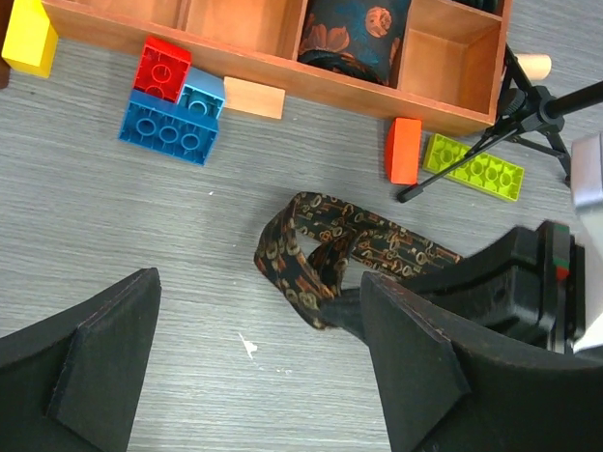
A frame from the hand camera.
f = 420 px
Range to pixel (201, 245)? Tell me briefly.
Its depth is about 32.6 cm.

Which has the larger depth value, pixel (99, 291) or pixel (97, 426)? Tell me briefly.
Pixel (99, 291), it's more distant.

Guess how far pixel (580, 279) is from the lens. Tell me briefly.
That's 18.2 cm.

